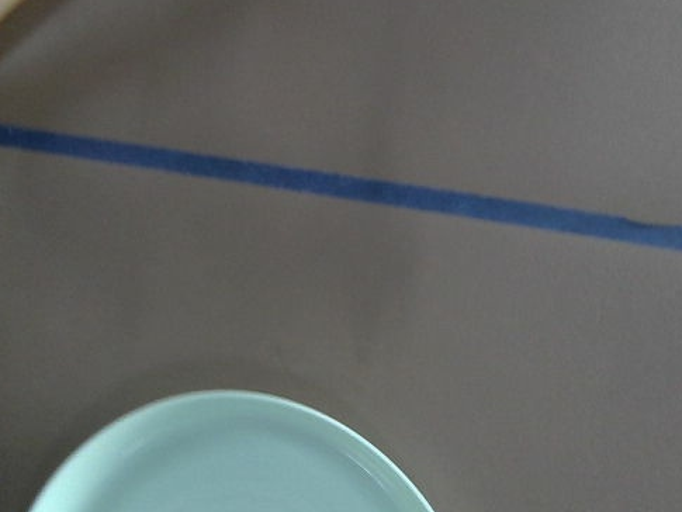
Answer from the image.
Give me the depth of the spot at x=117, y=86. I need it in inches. ~12.2 in
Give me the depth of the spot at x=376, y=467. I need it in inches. ~11.1 in
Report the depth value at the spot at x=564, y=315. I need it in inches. ~11.2 in
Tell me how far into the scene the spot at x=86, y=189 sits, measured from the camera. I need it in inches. ~12.1 in
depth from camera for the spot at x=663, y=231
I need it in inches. ~11.2 in
